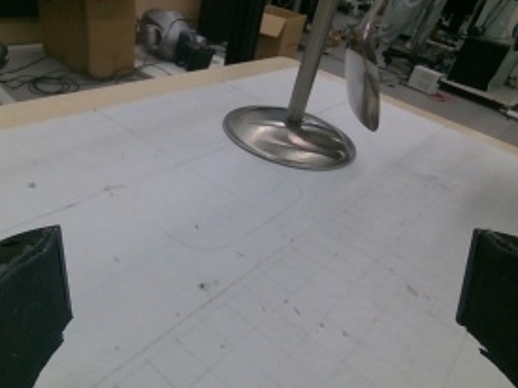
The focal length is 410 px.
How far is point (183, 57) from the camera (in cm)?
247.5
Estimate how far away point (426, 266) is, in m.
0.309
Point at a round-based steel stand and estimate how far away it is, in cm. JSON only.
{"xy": [309, 144], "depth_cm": 43.5}
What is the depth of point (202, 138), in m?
0.416
